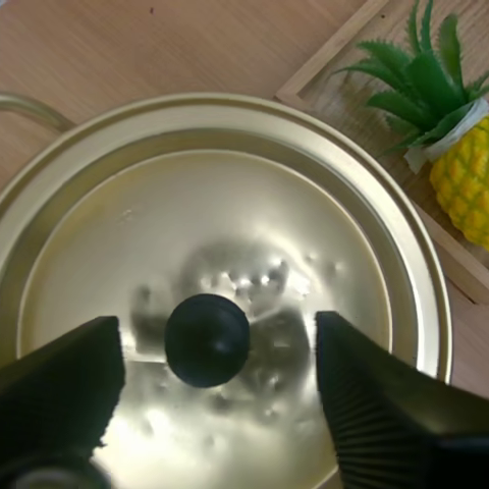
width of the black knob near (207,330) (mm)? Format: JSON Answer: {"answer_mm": 26}
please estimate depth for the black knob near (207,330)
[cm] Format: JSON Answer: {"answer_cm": 12.0}
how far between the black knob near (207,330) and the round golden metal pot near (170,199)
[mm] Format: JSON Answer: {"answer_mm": 49}
